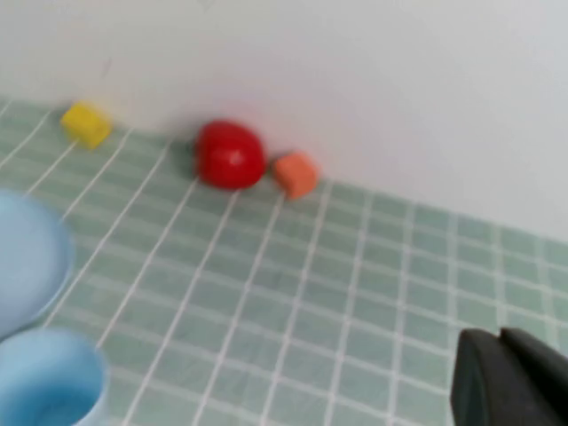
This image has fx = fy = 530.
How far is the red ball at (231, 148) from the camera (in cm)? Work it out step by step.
Actual size ≈ 7.2 cm
Edges: (231, 122), (231, 189)
Apparent size = 189 - 122 = 67 px
Distance = focal length · actual size / apparent size = 530 · 7.2 / 67 = 57.0 cm
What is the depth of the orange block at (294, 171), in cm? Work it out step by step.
Actual size ≈ 4.9 cm
Edges: (284, 156), (308, 192)
Apparent size = √((308 - 284)² + (192 - 156)²) = 43 px
Distance = focal length · actual size / apparent size = 530 · 4.9 / 43 = 60.4 cm
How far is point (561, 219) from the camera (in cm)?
60.9
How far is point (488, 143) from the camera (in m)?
0.555
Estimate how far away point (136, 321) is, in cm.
46.7
